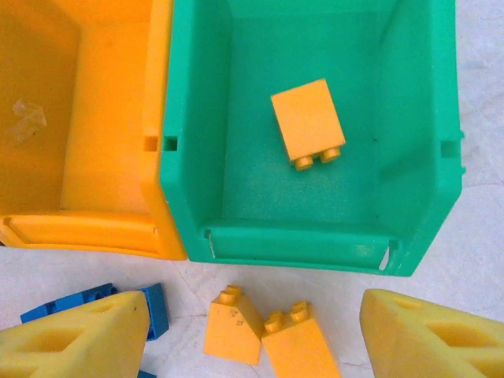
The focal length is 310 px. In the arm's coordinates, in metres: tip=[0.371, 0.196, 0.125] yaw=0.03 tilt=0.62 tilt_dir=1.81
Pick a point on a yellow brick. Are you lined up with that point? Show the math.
Yellow brick: pixel (235, 322)
Where the gripper would land if lowered straight down: (277, 268)
Gap right in the picture ~ -0.022 m
Gap up in the picture ~ -0.025 m
Picture right, in the arm's axes = (cos(yaw), sin(yaw)) = (cos(0.03), sin(0.03)) = (1.000, 0.030)
Picture up, in the arm's axes = (-sin(yaw), cos(yaw)) = (-0.030, 1.000)
Move = gap right * picture right + gap up * picture up = -0.022 * (1.000, 0.030) + (-0.025) * (-0.030, 1.000) = (-0.021, -0.026) m
New position = tip + move = (0.371, 0.196) + (-0.021, -0.026) = (0.350, 0.170) m
Distance to move = sqrt((-0.021)**2 + (-0.026)**2) = 0.033 m
Lined up (within 0.02 m)? 0.033 >= 0.02, so no
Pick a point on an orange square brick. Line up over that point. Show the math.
Orange square brick: pixel (305, 110)
Where the gripper would land if lowered straight down: (277, 268)
Gap right in the picture ~ 0.020 m
Gap up in the picture ~ 0.089 m
Picture right, in the arm's axes = (cos(yaw), sin(yaw)) = (cos(0.03), sin(0.03)) = (1.000, 0.030)
Picture up, in the arm's axes = (-sin(yaw), cos(yaw)) = (-0.030, 1.000)
Move = gap right * picture right + gap up * picture up = 0.020 * (1.000, 0.030) + 0.089 * (-0.030, 1.000) = (0.017, 0.090) m
New position = tip + move = (0.371, 0.196) + (0.017, 0.090) = (0.388, 0.286) m
Distance to move = sqrt(0.017**2 + 0.090**2) = 0.092 m
Already lined up (within 0.02 m)? 0.092 >= 0.02, so no
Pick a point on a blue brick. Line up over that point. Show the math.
Blue brick: pixel (154, 295)
Where the gripper would land if lowered straight down: (277, 268)
Gap right in the picture ~ -0.077 m
Gap up in the picture ~ -0.016 m
Picture right, in the arm's axes = (cos(yaw), sin(yaw)) = (cos(0.03), sin(0.03)) = (1.000, 0.030)
Picture up, in the arm's axes = (-sin(yaw), cos(yaw)) = (-0.030, 1.000)
Move = gap right * picture right + gap up * picture up = -0.077 * (1.000, 0.030) + (-0.016) * (-0.030, 1.000) = (-0.077, -0.018) m
New position = tip + move = (0.371, 0.196) + (-0.077, -0.018) = (0.294, 0.178) m
Distance to move = sqrt((-0.077)**2 + (-0.018)**2) = 0.079 m
Already lined up (within 0.02 m)? 0.079 >= 0.02, so no
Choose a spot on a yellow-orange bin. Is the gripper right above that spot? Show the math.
Yellow-orange bin: pixel (84, 62)
Where the gripper would land if lowered straight down: (277, 268)
Gap right in the picture ~ -0.142 m
Gap up in the picture ~ 0.151 m
Picture right, in the arm's axes = (cos(yaw), sin(yaw)) = (cos(0.03), sin(0.03)) = (1.000, 0.030)
Picture up, in the arm's axes = (-sin(yaw), cos(yaw)) = (-0.030, 1.000)
Move = gap right * picture right + gap up * picture up = -0.142 * (1.000, 0.030) + 0.151 * (-0.030, 1.000) = (-0.147, 0.147) m
New position = tip + move = (0.371, 0.196) + (-0.147, 0.147) = (0.224, 0.343) m
Distance to move = sqrt((-0.147)**2 + 0.147**2) = 0.208 m
Lined up (within 0.02 m)? 0.208 >= 0.02, so no
